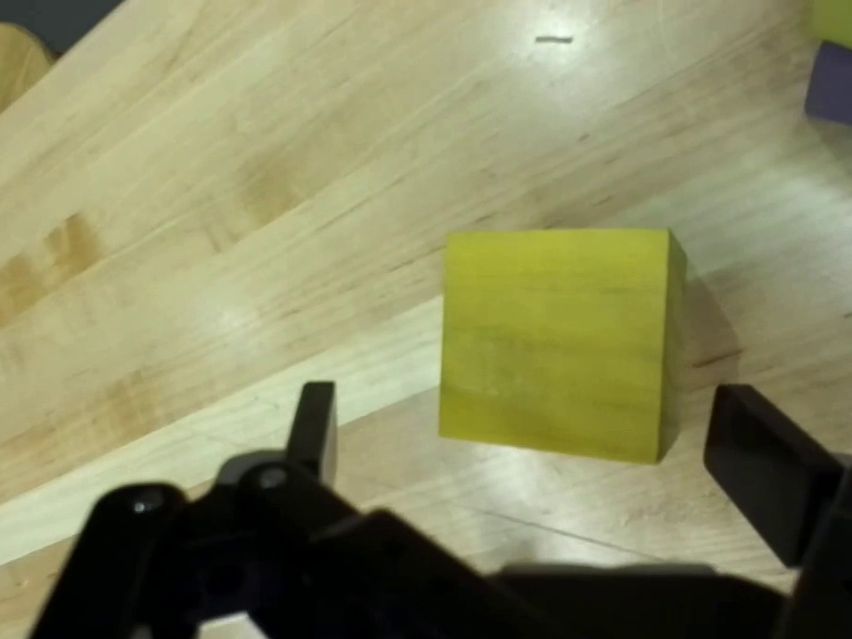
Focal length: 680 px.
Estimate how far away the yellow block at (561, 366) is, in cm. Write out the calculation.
Real size ≈ 4.9 cm
Edge pixels: (558, 450), (566, 230)
Size in the image = √((566 − 558)² + (450 − 230)²) = 220 px
Distance from the camera = focal length × real size ÷ size in the image = 680 × 4.9 ÷ 220 = 15.1 cm
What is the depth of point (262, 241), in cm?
26.0
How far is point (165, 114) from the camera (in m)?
0.286
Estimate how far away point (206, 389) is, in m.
0.271
